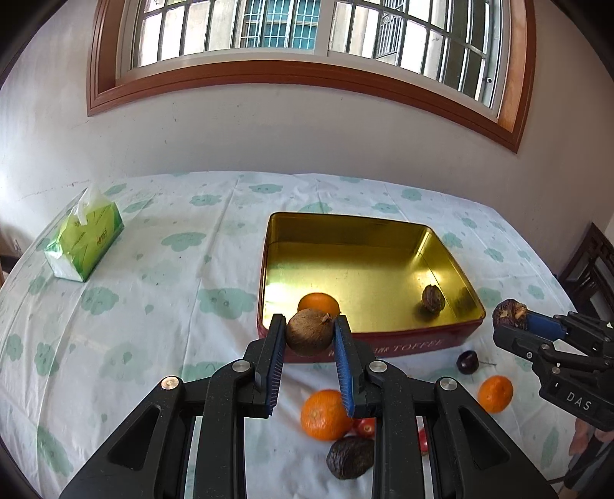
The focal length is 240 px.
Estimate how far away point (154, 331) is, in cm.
19.9
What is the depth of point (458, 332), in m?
0.199
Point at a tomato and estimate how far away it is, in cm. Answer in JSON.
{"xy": [365, 427], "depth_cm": 14.0}
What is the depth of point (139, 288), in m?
0.235
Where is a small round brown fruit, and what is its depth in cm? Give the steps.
Position in the image: (310, 326)
Opposite edges: (309, 308), (309, 356)
Size in the image = 356 - 308 = 48 px
Real size ≈ 2.4 cm
Distance from the camera = focal length * real size / size in the image = 240 * 2.4 / 48 = 12.0 cm
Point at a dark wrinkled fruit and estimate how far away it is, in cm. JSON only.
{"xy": [350, 454], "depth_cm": 11.9}
